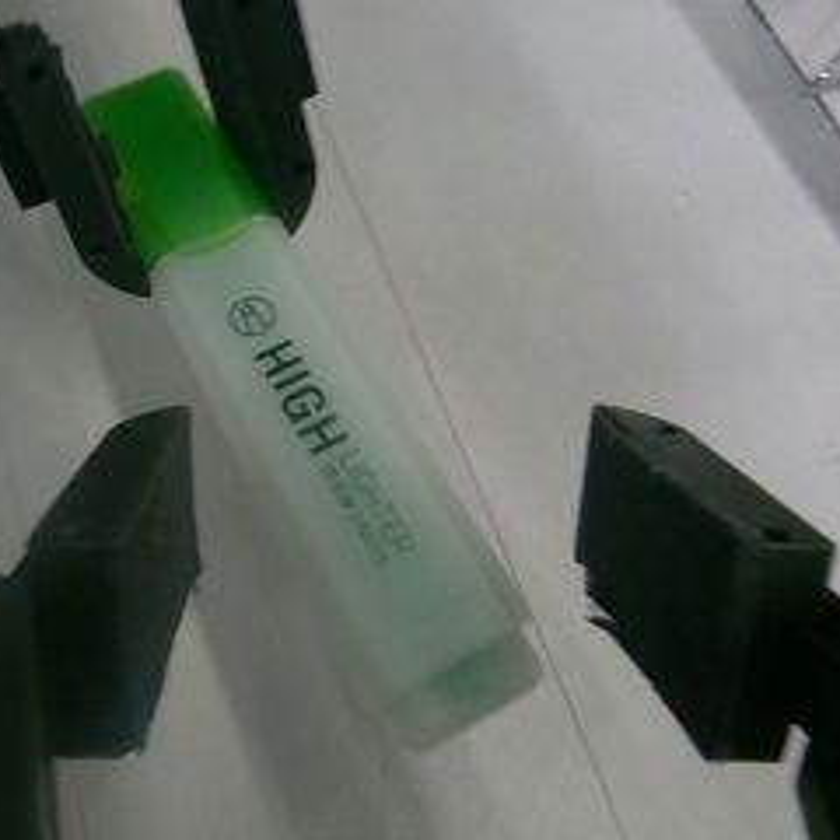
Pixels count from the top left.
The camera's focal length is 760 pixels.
[INFO] Euclidean the green highlighter at <421, 607>–the green lid at <190, 194>: 7.6 cm
[INFO] the green highlighter - width: 2.2 cm
[INFO] farther object (the green lid | the green highlighter): the green lid
